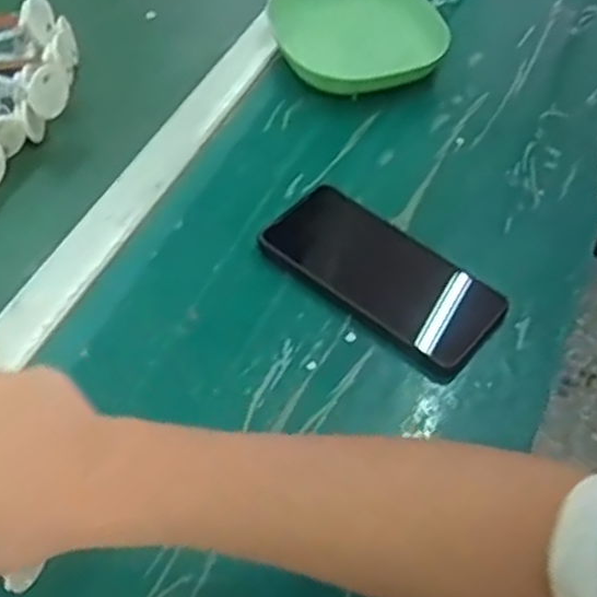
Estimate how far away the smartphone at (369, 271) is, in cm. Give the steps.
Opposite edges: (291, 207), (481, 346)
Real span parallel to the image plane ≈ 15.8 cm
Span in pixels = √((481 - 291)² + (346 - 207)²) = 235 px
Focal length ≈ 820 px
Depth = focal length × real span / span in pixels = 820 × 15.8 / 235 = 55.1 cm
